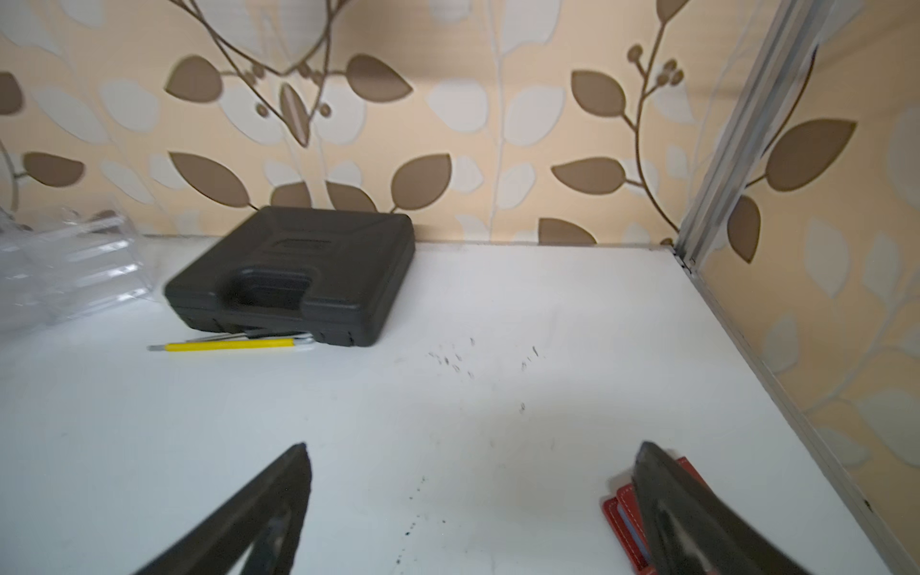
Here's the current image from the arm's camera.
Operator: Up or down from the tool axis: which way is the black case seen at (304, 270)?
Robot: Move down.
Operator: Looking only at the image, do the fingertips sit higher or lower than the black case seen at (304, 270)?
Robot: In the image, the fingertips appear lower than the black case seen at (304, 270).
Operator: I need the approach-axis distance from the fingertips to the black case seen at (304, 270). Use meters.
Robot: 0.266 m from the fingertips.
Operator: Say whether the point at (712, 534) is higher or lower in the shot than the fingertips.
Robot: In the shot, the point at (712, 534) appears lower than the fingertips.
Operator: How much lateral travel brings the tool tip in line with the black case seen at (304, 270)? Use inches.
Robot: Approximately 7.3 in to the left.
